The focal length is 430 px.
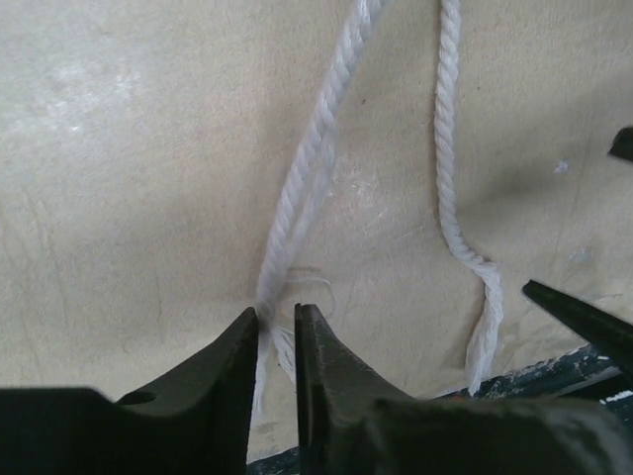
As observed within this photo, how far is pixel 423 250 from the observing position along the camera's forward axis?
0.546 feet

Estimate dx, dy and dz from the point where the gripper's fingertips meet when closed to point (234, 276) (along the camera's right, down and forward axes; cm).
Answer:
(-1.8, -1.1, 0.7)

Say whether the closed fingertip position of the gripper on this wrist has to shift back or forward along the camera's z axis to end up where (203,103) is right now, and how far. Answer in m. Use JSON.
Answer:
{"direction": "back", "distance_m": 0.018}

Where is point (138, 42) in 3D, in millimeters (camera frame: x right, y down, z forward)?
(-51, -56, 120)

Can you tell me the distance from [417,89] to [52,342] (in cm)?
15.7

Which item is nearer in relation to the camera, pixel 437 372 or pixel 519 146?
pixel 519 146

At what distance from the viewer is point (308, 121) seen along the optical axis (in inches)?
5.43

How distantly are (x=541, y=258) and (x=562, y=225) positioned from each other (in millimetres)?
16

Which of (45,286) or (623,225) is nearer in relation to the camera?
(45,286)

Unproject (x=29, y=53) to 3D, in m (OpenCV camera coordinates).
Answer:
(-0.080, -0.051, 0.115)

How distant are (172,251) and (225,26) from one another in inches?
2.92

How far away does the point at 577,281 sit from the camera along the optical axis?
188mm

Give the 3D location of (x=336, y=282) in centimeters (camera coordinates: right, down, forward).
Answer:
(0.8, 1.7, 16.4)

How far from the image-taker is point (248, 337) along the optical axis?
0.112 m

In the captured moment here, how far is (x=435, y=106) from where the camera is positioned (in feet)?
0.466

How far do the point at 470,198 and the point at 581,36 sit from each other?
0.064 meters

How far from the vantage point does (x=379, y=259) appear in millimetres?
164

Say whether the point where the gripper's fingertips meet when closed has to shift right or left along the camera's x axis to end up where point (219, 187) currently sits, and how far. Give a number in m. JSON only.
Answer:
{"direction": "left", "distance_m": 0.021}

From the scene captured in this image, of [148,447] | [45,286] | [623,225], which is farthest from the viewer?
[623,225]

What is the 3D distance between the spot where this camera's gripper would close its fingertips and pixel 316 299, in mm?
21

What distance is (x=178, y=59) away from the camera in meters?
0.123

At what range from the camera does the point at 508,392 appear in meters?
0.208

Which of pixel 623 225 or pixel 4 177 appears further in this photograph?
pixel 623 225

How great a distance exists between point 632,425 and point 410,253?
0.179 meters

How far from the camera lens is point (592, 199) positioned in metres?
0.172

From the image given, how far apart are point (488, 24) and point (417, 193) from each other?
5.8cm

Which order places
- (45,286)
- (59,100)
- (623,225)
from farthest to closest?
(623,225), (45,286), (59,100)
